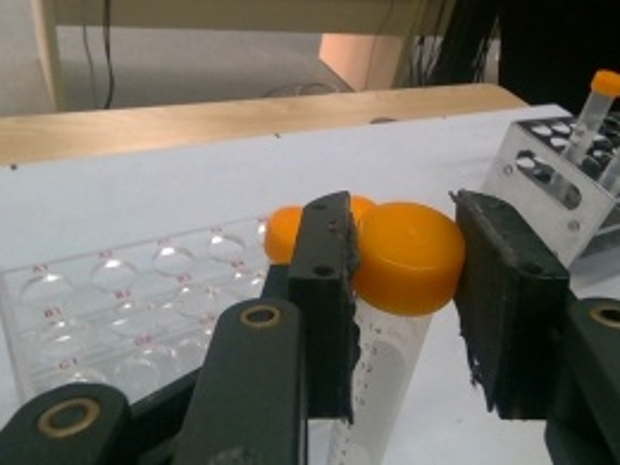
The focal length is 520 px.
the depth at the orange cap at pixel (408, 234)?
It's roughly 10 centimetres from the lens.

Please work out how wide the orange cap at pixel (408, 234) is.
Around 2 centimetres across.

